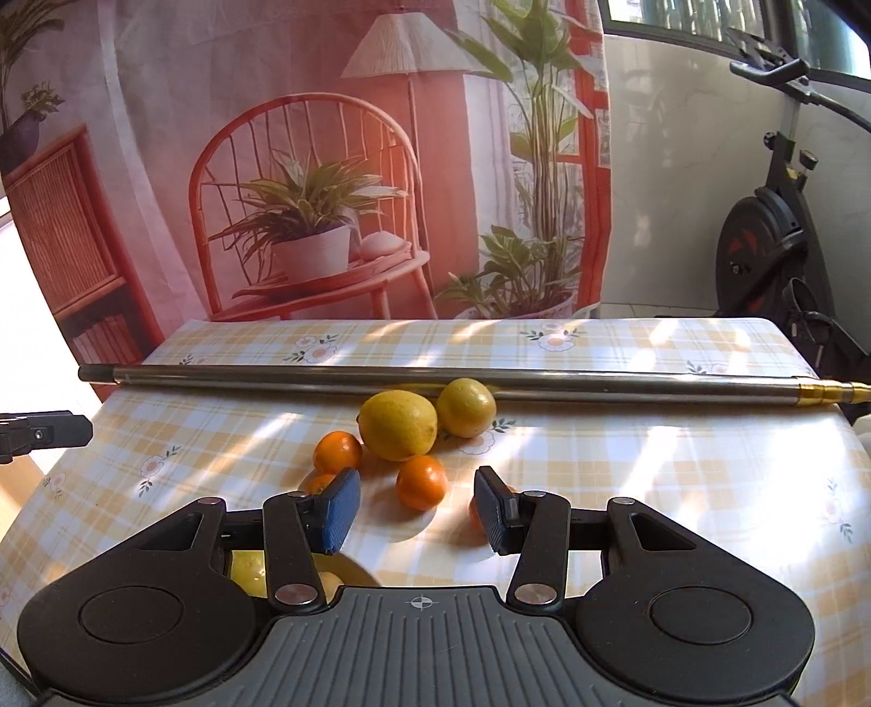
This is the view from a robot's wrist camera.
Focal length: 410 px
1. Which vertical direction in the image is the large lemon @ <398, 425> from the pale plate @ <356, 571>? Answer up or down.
up
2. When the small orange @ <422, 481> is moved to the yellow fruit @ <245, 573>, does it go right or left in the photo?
left
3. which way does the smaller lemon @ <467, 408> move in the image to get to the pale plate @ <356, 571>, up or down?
down
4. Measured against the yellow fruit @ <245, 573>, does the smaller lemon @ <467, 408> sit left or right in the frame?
right
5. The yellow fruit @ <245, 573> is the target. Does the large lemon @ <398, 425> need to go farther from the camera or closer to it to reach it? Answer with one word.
closer
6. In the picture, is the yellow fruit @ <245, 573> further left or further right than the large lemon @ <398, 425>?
left
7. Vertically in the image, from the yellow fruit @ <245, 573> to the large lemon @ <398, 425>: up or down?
up
